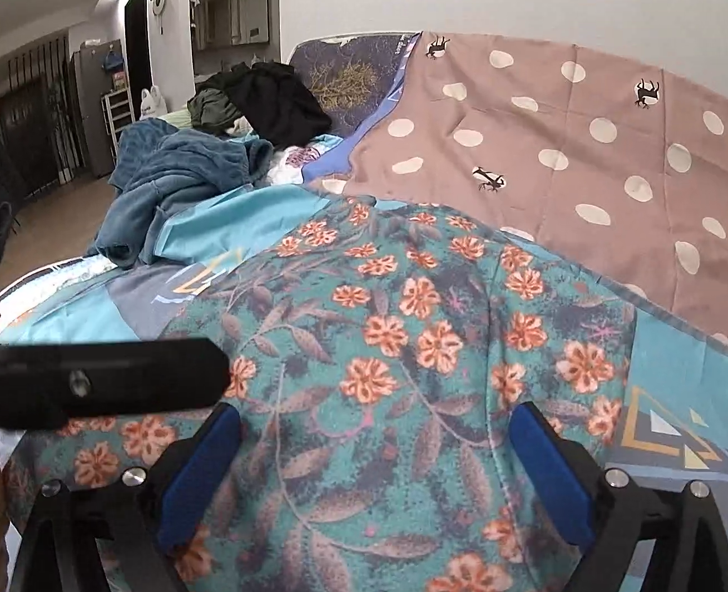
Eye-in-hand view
Question: How far apart, point to point, are the surface at [548, 44] and the surface at [457, 160] (centimeters)? Return JSON.
Answer: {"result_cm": 47.5}

Question: Let me check the distance from the surface at [356, 161] to the surface at [186, 520]. [centimeters] Return JSON.
Answer: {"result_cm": 64.1}

Question: how far the surface at [97, 365] from the surface at [590, 90]
[centimeters] Return JSON.
Answer: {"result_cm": 86.8}

Question: Is the distance from the camera to the surface at [457, 160] greater than the distance to the surface at [356, 161]? Return JSON.
Answer: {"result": false}

Question: i need the depth for the surface at [635, 510]
[centimeters] Return JSON.
Answer: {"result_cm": 4.8}

Question: In terms of depth, which comes first from the camera: the surface at [97, 365] or the surface at [548, 44]? Return JSON.
Answer: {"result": "surface at [97, 365]"}

Question: Which is the closer of the two, the surface at [590, 90] or the surface at [186, 520]? Return JSON.
Answer: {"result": "surface at [186, 520]"}

